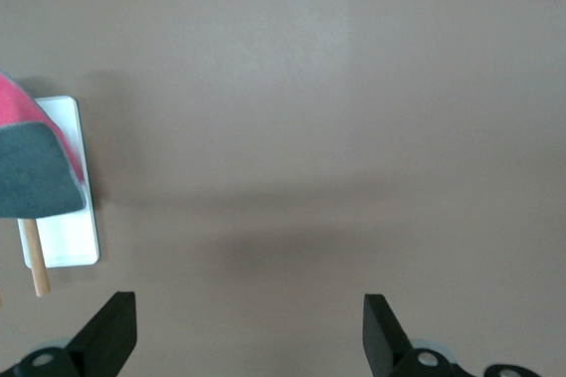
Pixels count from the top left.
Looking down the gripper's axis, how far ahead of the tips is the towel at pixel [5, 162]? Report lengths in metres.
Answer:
0.261
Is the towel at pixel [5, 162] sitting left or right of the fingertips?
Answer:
left
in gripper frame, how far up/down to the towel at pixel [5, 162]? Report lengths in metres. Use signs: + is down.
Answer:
-0.032
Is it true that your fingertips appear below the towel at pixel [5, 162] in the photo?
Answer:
yes
